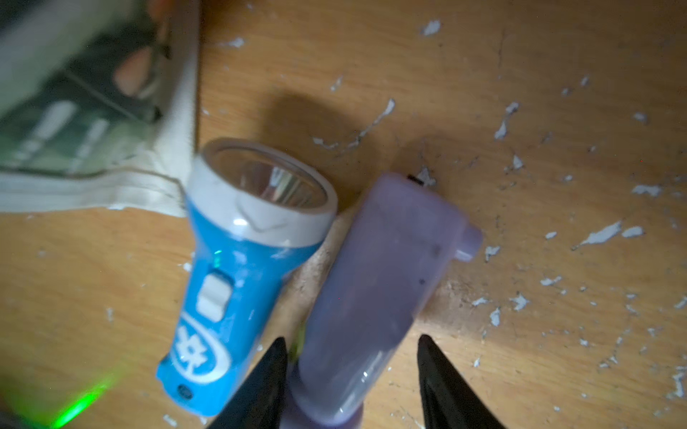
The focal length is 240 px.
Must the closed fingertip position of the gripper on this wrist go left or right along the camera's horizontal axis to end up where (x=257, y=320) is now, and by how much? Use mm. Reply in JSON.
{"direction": "left", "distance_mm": 38}

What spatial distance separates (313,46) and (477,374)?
15.7 cm

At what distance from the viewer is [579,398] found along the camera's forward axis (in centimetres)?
11.2

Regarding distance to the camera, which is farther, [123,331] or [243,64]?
[123,331]

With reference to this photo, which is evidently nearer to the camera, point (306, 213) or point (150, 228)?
point (306, 213)

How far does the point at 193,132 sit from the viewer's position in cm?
10.8

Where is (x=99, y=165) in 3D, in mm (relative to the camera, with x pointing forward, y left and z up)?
(85, 87, 16)

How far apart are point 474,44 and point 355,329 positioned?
0.102m

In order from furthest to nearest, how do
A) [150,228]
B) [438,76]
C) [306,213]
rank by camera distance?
[150,228]
[438,76]
[306,213]

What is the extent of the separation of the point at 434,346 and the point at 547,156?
0.079 meters

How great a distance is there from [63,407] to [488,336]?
11.11 inches

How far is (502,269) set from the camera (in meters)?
0.104

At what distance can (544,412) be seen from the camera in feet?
0.383

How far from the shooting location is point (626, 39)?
0.081 metres

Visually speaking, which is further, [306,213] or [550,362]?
[550,362]

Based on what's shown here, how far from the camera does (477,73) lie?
89 mm

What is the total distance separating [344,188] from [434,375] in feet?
0.236

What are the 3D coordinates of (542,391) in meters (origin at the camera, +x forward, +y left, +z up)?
(0.114, -0.095, -0.079)

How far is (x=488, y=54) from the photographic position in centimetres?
8.7

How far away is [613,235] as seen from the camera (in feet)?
0.311

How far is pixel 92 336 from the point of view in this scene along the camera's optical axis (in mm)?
150

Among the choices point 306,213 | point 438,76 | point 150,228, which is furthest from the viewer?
point 150,228

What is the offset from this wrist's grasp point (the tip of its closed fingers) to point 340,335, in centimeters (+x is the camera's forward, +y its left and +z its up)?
(-1.6, 0.6, 1.4)

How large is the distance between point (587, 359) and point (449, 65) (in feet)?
0.439

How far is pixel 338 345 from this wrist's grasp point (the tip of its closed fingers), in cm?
2.0

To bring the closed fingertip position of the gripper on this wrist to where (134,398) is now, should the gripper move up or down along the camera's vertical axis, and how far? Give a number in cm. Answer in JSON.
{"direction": "down", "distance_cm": 6.3}

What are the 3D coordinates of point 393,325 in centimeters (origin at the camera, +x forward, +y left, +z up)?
(7.6, -1.5, -3.3)
